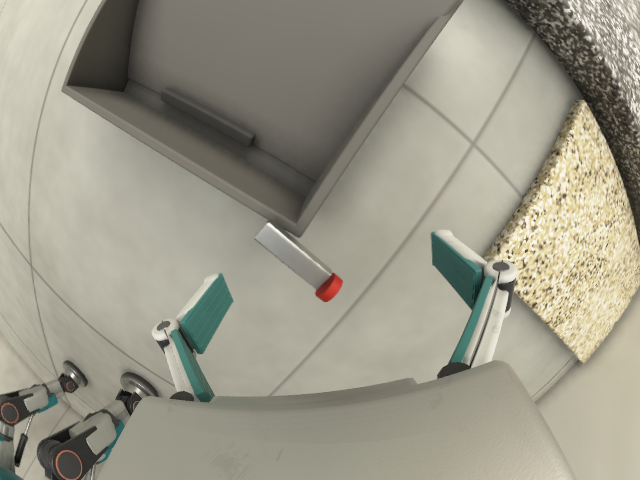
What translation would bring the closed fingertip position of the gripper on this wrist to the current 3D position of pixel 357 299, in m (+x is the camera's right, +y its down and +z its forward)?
(0.041, 0.052, 0.135)

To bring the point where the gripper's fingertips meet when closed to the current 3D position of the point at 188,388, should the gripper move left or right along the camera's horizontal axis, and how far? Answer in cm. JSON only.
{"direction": "left", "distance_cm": 5.2}

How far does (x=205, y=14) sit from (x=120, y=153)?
0.663 ft

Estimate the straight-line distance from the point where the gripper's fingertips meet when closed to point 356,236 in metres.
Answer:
0.12

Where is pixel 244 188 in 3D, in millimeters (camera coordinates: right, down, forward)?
(-52, -35, 171)

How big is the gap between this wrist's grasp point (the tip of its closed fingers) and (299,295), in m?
0.15

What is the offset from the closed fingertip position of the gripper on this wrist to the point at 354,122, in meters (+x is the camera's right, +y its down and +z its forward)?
(0.024, -0.115, 0.022)

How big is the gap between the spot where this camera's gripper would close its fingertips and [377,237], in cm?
12.3

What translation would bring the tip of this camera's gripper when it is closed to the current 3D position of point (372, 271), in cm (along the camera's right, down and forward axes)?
(5.6, 1.6, 12.1)

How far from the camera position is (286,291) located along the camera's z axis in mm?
305

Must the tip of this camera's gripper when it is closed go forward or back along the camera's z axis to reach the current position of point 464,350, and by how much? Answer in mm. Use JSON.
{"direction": "back", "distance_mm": 103}

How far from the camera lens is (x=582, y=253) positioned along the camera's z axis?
24.9 cm

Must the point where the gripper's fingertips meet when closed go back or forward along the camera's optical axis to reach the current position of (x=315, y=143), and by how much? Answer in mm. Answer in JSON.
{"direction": "forward", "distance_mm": 46}

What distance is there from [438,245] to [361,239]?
0.13m

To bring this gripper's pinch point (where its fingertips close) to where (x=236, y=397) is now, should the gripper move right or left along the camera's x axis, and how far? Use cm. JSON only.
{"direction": "left", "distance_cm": 2.6}

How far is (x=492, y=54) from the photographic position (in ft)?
0.64

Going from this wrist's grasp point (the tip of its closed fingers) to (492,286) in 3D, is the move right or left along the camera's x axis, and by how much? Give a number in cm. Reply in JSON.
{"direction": "right", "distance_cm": 6.9}

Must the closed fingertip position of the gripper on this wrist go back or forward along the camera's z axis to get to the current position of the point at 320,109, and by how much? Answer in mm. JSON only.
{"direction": "forward", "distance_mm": 22}

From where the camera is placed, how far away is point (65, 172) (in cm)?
25.3

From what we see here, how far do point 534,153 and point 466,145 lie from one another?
0.354 feet
